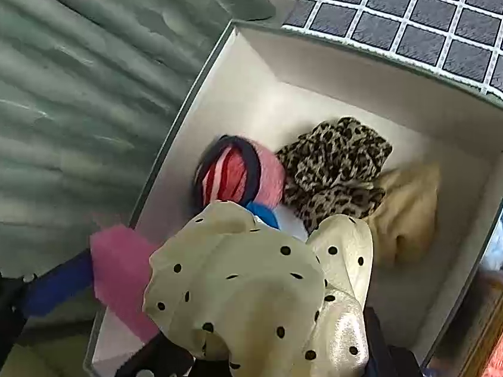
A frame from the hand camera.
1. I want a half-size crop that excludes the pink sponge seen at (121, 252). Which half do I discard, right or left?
left
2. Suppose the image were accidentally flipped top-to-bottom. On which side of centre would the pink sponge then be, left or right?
left
